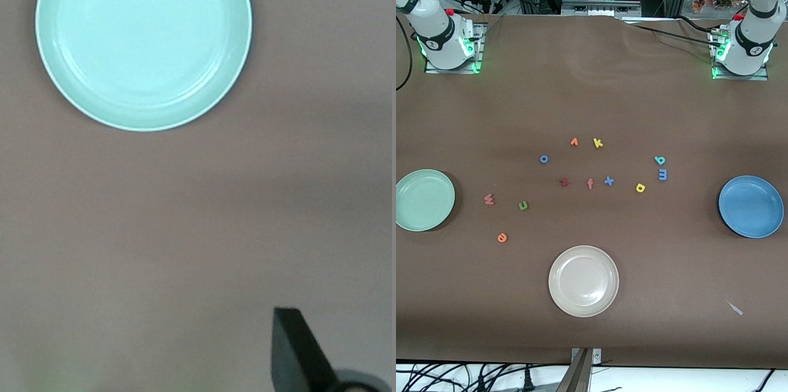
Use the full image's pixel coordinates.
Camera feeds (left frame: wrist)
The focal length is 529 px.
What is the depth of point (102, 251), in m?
0.579
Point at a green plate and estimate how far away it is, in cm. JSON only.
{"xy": [143, 22], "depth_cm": 50.1}
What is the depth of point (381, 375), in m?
0.629
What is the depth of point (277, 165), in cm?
54.9
